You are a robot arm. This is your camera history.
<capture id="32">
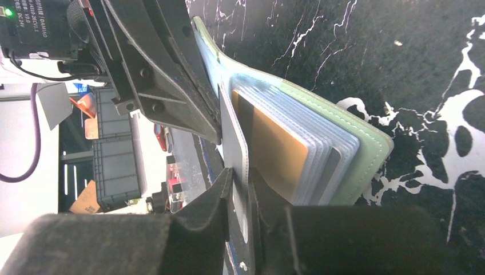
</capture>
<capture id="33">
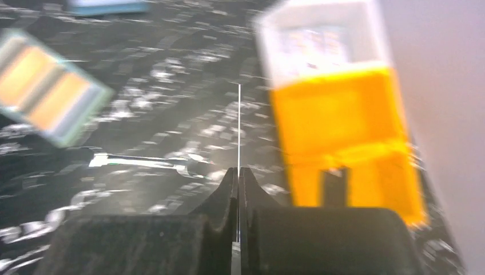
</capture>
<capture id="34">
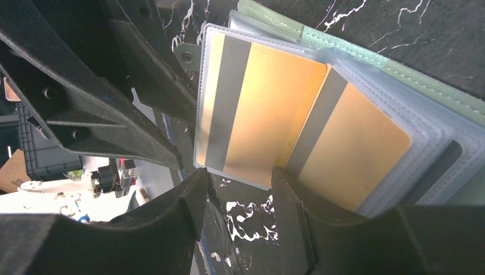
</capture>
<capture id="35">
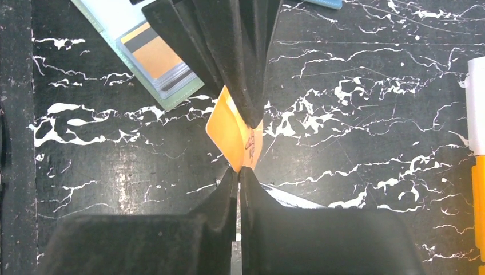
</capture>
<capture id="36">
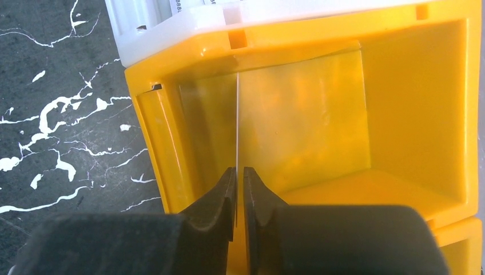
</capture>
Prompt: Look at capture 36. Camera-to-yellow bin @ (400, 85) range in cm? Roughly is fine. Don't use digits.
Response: Sixteen centimetres

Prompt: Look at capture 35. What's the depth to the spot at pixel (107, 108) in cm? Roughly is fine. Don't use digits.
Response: Twenty-four centimetres

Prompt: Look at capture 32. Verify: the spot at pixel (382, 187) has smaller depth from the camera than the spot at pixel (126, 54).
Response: Yes

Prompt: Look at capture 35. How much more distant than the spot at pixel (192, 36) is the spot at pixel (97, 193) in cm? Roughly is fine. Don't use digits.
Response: Eleven centimetres

